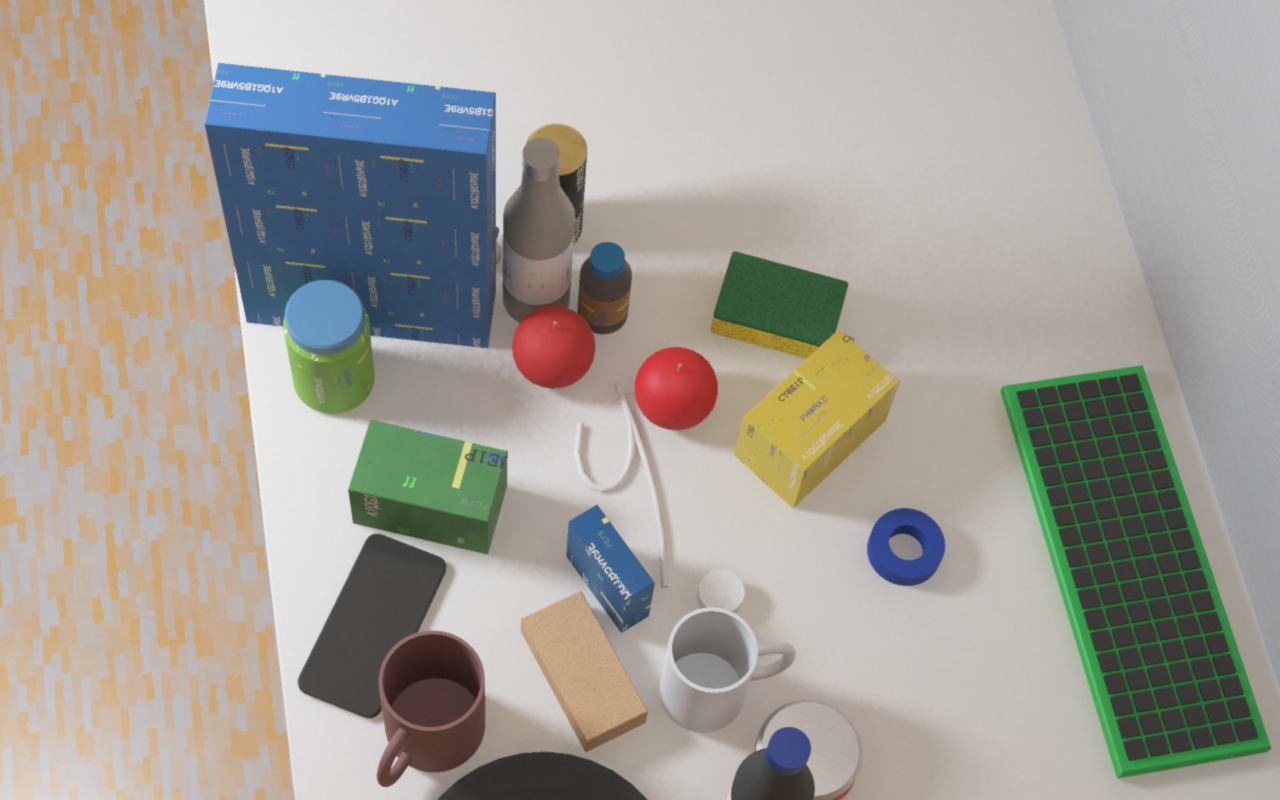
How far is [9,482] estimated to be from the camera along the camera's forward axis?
251.6 centimetres

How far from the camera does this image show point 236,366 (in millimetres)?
2603

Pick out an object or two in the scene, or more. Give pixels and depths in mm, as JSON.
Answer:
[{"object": "box", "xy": [359, 196], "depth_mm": 1676}]

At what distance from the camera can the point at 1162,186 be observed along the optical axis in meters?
1.884

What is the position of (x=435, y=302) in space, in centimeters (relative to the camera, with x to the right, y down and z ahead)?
(-17.3, -8.3, 181.5)

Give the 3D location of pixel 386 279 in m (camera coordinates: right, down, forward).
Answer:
(-0.212, -0.101, 1.788)

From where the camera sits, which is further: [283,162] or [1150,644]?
[1150,644]

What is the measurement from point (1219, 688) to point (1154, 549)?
130 mm

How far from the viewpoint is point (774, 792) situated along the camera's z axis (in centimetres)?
153.2

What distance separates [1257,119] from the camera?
5.502 ft

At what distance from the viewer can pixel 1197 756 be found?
5.688 ft

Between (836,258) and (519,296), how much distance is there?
30.0 centimetres

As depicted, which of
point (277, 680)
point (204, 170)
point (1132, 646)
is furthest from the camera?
point (204, 170)

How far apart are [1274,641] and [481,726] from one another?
2.169ft

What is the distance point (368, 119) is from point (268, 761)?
3.294 ft

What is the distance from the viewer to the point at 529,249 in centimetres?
177.7

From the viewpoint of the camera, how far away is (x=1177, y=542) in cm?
181.7

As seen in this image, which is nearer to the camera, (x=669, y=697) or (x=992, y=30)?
(x=669, y=697)
